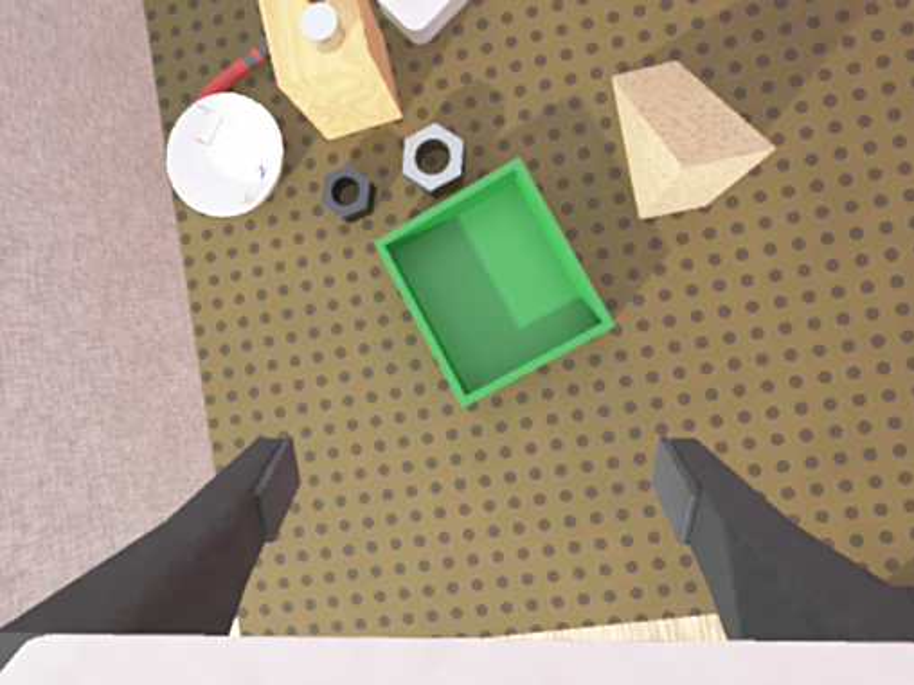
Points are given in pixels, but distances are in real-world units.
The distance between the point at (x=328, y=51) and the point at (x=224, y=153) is 13.3 cm.
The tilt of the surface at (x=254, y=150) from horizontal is 0°.
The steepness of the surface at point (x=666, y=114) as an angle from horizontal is 44°.
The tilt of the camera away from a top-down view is 8°.
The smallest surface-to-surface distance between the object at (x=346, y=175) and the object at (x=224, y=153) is 3.3 cm.
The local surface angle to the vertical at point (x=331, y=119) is 0°.
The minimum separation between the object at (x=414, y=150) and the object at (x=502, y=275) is 1.2 cm.
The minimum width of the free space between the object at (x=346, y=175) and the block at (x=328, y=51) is 2.9 cm.
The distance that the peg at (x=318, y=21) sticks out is 1.3 cm.
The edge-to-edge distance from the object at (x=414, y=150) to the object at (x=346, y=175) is 2.4 cm.
